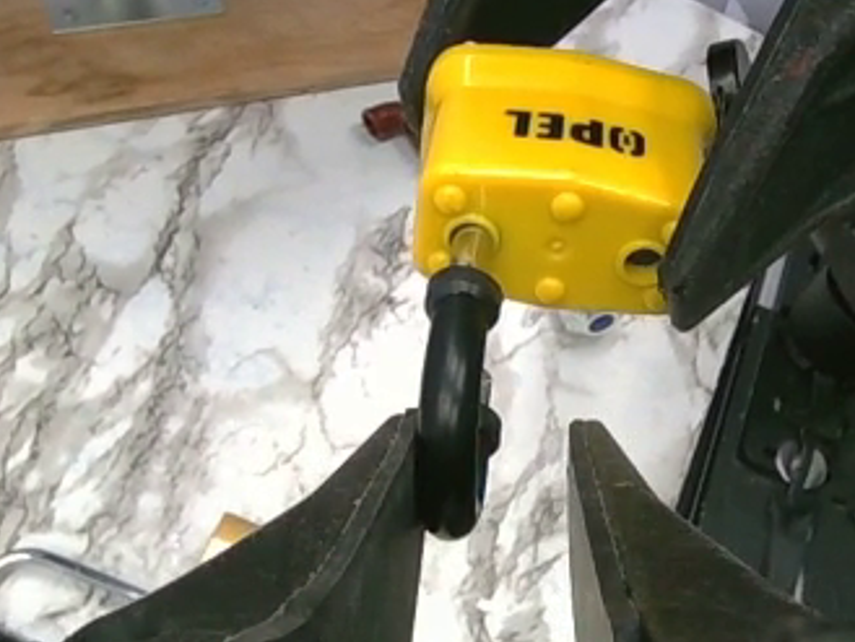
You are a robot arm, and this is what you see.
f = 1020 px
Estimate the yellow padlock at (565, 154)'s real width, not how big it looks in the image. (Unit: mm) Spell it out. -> Forty millimetres.
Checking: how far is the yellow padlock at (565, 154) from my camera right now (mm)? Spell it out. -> One hundred fifty millimetres.
